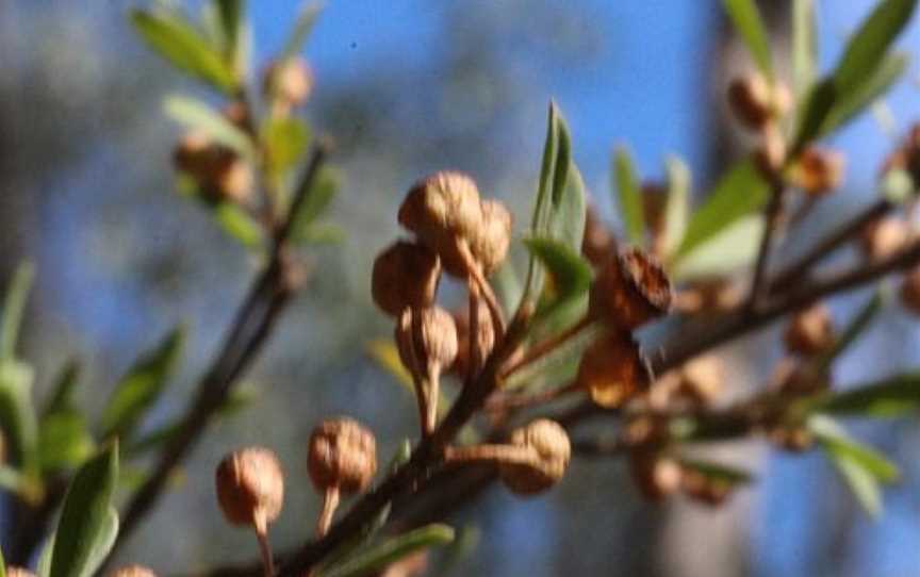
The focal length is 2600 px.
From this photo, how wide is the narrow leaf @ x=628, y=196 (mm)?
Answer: 3 mm
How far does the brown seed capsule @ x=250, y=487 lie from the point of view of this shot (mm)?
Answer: 192 mm
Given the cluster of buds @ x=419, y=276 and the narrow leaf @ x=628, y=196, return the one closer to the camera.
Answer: the cluster of buds
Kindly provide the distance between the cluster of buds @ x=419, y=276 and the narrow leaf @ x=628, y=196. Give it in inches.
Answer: 4.1 in
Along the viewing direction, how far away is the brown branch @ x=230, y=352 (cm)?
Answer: 29.2 cm
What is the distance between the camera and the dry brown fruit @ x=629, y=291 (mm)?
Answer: 184 mm
